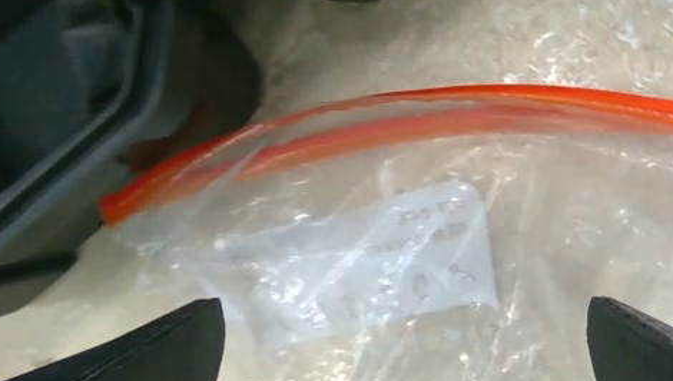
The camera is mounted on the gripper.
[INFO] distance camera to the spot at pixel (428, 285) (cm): 26.4
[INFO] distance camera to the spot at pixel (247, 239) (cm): 28.9
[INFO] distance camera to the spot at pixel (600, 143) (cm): 24.1
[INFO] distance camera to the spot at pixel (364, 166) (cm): 27.2
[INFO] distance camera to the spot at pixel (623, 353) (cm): 11.7
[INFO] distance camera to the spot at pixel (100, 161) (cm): 19.0
